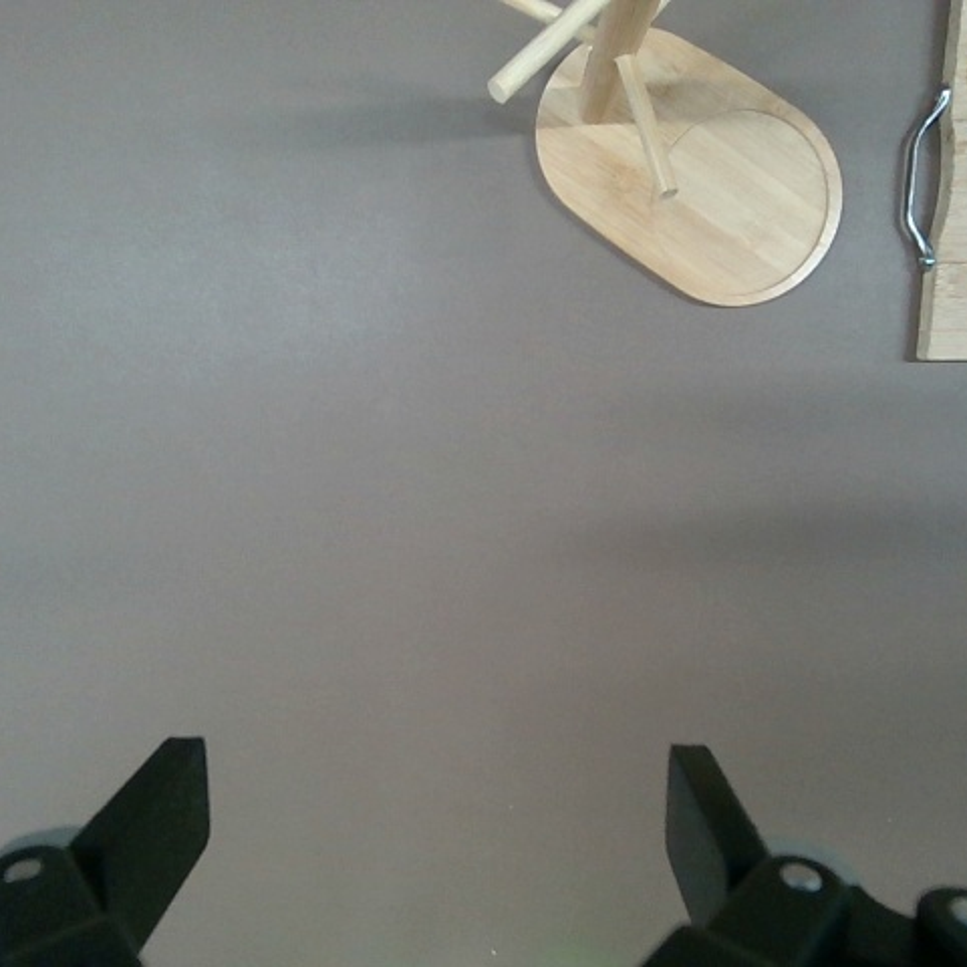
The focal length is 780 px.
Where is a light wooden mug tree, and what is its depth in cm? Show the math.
Position in the image: (704, 176)
Edge pixels: (587, 221), (721, 60)
Size in the image = sqrt((721 - 587)^2 + (221 - 60)^2) = 209 px
True size ≈ 13.5 cm
Distance from the camera = focal length * true size / size in the image = 780 * 13.5 / 209 = 50.4 cm
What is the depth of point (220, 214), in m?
0.547
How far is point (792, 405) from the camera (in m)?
0.561
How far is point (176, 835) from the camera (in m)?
0.136
